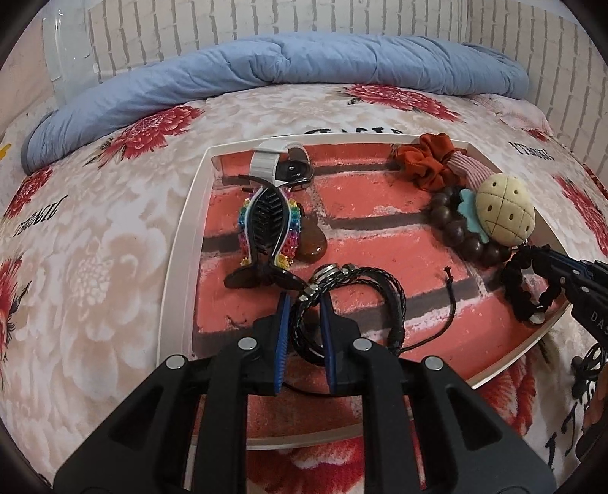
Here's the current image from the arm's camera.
From this vantage point, how far off is the spot at x=450, y=78? approx. 491 millimeters
At what distance from the camera does the spot at x=414, y=165 appear? approx. 197 millimeters
The spot at x=414, y=165 is how far from the spot at x=472, y=357? approx. 171 millimeters
Give me the depth of the spot at x=272, y=144. approx. 161 millimeters
Depth to the spot at x=472, y=357, please. approx. 107 millimeters
How much extra distance from the camera does the spot at x=207, y=69 have compared with the spot at x=204, y=265? approx. 271 millimeters
Can you tell how far the spot at x=464, y=84 is from the camera? approx. 498 millimeters
